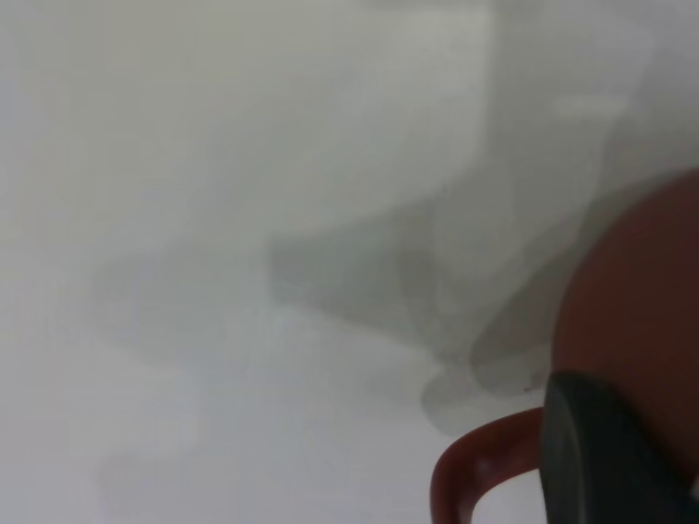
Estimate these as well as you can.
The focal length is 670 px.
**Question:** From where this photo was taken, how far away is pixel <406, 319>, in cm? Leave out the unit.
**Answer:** 19.3

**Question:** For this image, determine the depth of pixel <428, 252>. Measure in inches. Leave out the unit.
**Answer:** 7.3

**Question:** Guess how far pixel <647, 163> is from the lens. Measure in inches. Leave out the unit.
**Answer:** 6.6

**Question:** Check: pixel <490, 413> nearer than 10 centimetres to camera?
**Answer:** no

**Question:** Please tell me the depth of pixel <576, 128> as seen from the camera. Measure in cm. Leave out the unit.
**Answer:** 16.7

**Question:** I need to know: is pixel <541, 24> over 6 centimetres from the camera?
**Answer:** yes

